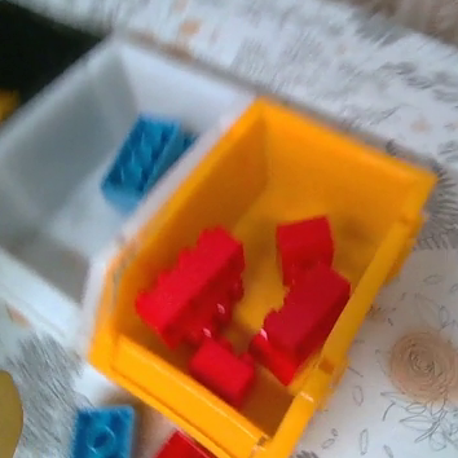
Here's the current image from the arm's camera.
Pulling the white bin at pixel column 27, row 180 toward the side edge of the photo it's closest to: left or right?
Left.

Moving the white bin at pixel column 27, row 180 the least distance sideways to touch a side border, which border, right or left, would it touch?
Left.

